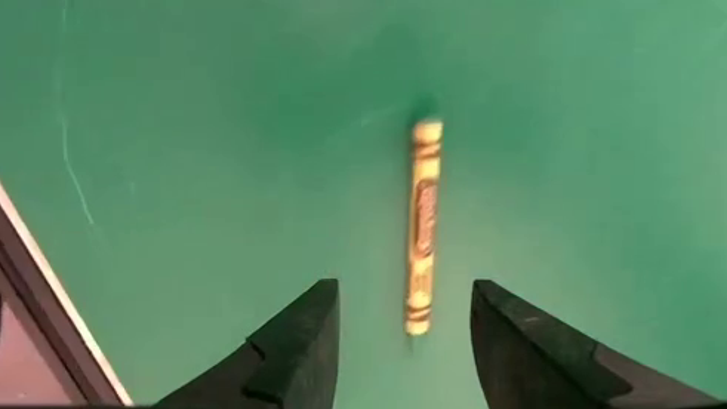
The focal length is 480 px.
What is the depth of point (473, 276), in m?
0.180
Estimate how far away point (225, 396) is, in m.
0.059
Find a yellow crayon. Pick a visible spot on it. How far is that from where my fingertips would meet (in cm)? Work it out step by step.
Where the fingertips would meet: at (417, 305), depth ≈ 10.9 cm
Yellow crayon: at (421, 227), depth ≈ 16.8 cm
Forward = object depth - fingertip depth = 16.8 - 10.9 = 5.9 cm
Right of the fingertips ≈ 0.7 cm
Down from the fingertips ≈ -1.7 cm
Straight-line distance = √(forward² + right² + down²) = √(5.9² + 0.7² + (-1.7)²) = 6.2 cm
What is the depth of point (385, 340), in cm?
19.0
